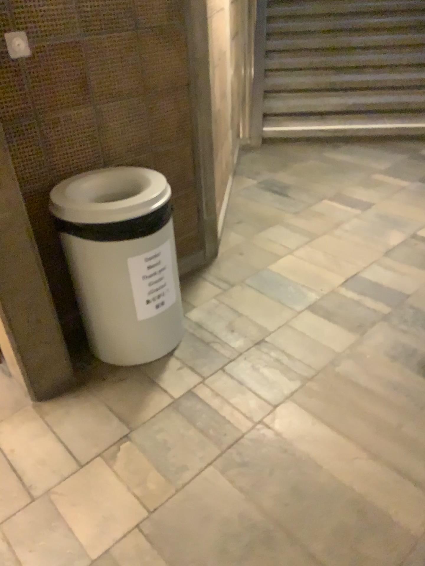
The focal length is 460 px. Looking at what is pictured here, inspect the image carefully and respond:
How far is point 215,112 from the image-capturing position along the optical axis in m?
2.84

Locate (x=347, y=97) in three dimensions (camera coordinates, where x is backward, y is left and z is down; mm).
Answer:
(-4621, -1357, -1795)

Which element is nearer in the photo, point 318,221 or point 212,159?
point 212,159

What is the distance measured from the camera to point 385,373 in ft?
6.12

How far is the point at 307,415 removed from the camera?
5.62ft

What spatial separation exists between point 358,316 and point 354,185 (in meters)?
1.65

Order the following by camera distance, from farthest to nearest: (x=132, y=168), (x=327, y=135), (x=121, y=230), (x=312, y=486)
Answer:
(x=327, y=135)
(x=132, y=168)
(x=121, y=230)
(x=312, y=486)

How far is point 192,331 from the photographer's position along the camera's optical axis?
2168 millimetres

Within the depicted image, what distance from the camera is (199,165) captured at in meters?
2.40

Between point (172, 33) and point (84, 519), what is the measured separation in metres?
1.93

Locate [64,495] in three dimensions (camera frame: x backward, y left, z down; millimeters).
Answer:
(-1491, 475, 704)

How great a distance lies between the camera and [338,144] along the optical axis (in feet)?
14.4

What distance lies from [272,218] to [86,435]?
76.2 inches

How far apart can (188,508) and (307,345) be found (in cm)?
90

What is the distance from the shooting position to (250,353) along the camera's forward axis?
202cm

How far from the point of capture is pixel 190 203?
8.13 ft

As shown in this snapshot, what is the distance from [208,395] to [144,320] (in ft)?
1.29

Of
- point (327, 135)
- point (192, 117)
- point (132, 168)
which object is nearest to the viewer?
point (132, 168)

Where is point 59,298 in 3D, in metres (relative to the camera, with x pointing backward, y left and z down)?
(-1.98, 0.65, 0.09)

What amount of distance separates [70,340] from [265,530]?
1081mm

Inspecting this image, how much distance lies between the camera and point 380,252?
8.82 ft

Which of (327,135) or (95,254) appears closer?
(95,254)

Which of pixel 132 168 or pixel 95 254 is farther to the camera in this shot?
pixel 132 168
